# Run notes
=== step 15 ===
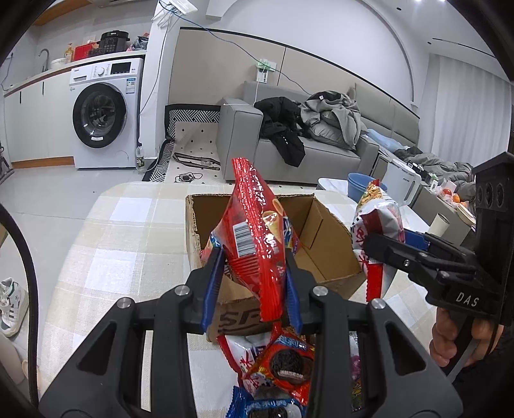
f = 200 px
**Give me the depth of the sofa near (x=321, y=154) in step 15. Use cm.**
approximately 202 cm

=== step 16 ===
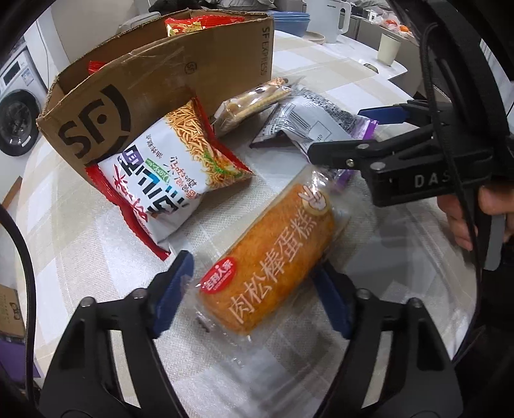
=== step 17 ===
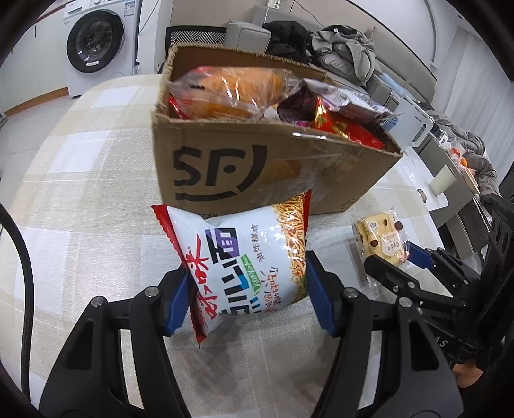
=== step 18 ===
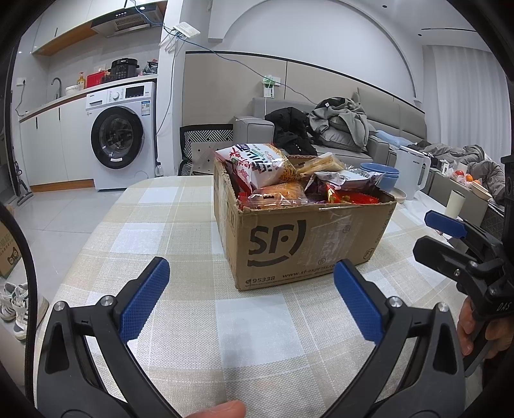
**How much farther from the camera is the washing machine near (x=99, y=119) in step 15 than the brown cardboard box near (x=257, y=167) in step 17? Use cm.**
129 cm

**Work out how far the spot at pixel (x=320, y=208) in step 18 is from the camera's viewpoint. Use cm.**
approximately 22 cm

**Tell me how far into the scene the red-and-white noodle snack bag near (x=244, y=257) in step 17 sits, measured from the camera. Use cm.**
approximately 10 cm

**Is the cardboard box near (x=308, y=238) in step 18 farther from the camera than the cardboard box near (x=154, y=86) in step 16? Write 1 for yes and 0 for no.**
1

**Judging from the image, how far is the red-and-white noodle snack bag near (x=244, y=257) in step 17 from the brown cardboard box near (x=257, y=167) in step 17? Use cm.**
approximately 7 cm

